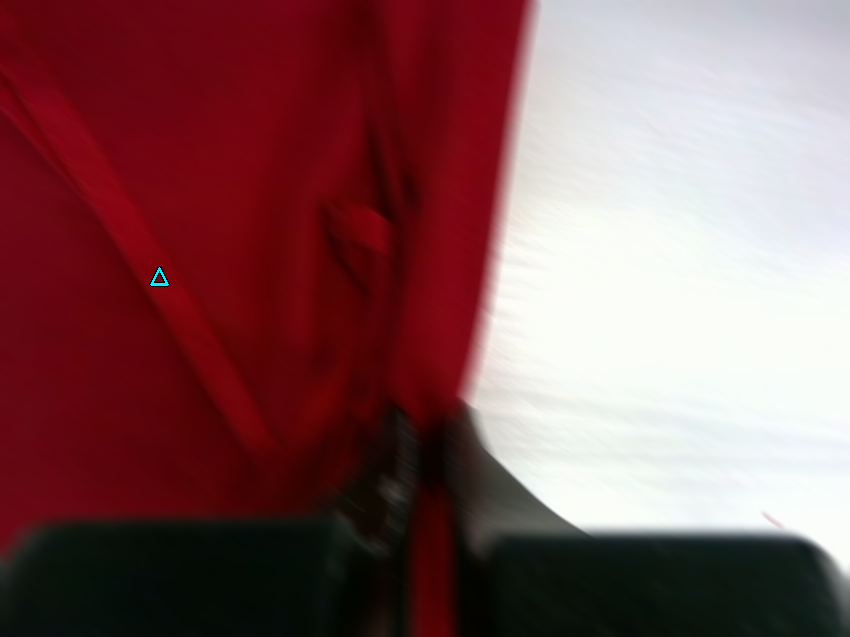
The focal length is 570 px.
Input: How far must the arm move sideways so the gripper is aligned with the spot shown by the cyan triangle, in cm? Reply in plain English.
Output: 7.3 cm left, more or less.
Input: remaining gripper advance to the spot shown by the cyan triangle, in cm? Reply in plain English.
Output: About 2.9 cm, forward only.
